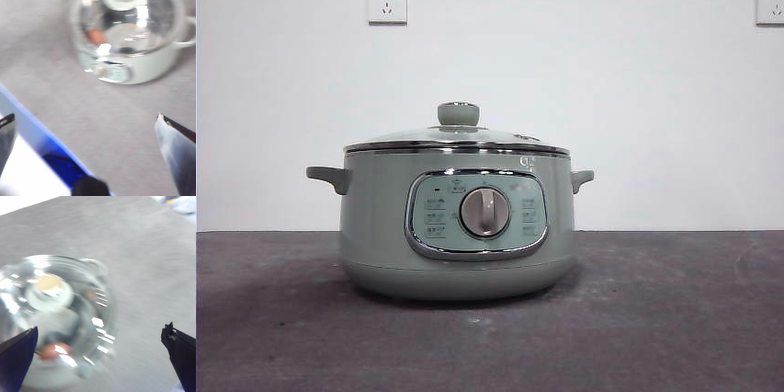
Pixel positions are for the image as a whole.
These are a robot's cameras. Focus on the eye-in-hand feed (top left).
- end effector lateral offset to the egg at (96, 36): right by 2.5 cm
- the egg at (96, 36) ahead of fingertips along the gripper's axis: 42.5 cm
